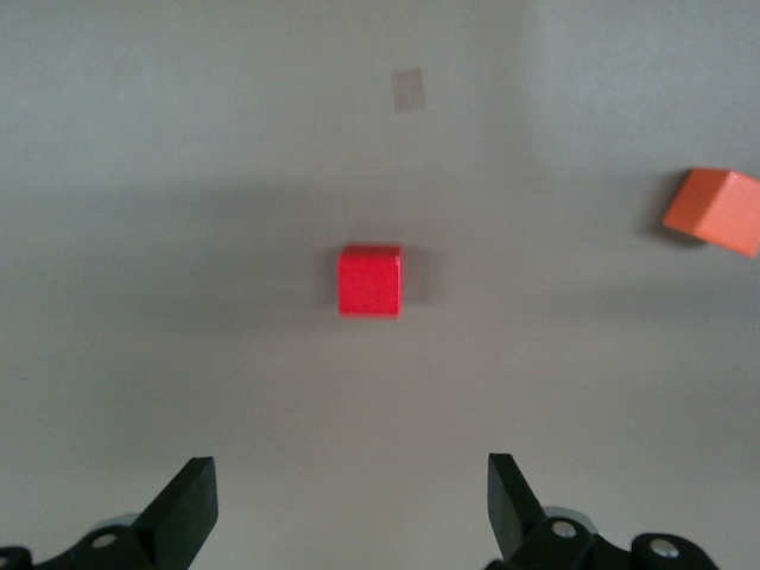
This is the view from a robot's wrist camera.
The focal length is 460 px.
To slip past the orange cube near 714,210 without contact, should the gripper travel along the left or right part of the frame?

left

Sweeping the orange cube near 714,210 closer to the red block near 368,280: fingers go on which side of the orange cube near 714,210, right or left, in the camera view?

right

